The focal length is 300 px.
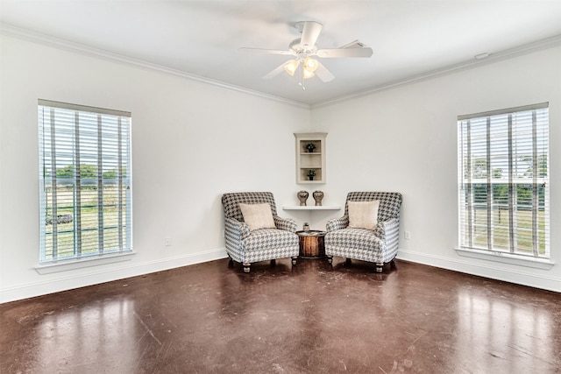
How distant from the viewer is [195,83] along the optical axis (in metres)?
4.01

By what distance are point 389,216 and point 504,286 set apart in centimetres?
145

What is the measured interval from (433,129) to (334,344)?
10.1 ft

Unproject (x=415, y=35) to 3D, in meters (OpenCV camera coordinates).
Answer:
(1.29, -1.46, 2.83)

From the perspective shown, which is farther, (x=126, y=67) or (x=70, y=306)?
(x=126, y=67)

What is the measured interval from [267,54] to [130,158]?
1.99 meters

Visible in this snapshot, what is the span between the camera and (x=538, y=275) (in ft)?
9.88

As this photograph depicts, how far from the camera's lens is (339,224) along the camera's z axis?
422 cm

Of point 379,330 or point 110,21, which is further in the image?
point 110,21

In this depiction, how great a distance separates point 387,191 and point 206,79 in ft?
9.98

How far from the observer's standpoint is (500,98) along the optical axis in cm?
328

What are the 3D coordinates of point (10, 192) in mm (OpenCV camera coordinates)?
(-2490, 48, 2717)

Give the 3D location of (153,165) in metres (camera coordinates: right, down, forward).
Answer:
(-1.56, -0.26, 3.62)

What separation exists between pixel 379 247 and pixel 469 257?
1080 mm

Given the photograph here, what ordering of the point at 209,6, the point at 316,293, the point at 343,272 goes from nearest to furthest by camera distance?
the point at 209,6
the point at 316,293
the point at 343,272

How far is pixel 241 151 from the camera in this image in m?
4.52

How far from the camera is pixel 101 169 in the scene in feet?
10.6

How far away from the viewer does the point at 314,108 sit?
5.39 metres

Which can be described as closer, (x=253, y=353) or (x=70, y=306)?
(x=253, y=353)

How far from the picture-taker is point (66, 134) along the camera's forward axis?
119 inches

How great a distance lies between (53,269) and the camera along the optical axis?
294cm

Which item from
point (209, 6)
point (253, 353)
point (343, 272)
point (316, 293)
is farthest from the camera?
point (343, 272)

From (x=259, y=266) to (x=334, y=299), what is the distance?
4.57 ft
